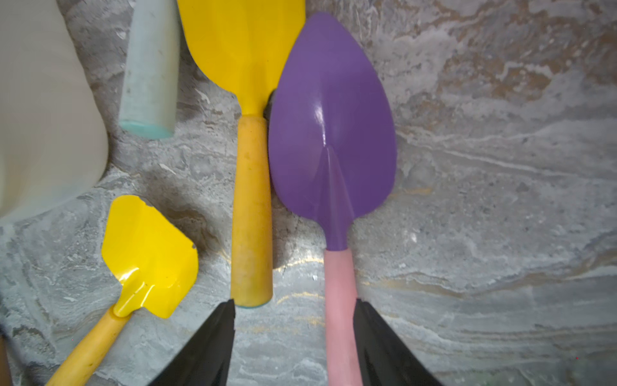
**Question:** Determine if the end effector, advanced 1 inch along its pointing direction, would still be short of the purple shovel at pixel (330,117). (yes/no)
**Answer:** Yes

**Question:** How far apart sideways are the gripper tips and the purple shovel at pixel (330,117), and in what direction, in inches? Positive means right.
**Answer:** +0.7

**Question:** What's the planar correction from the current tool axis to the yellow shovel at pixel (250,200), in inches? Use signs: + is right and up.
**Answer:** (-1.1, +1.1)

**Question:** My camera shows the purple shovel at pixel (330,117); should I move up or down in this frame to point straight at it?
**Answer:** up

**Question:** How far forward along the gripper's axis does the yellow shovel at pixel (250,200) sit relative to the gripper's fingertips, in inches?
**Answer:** 1.8

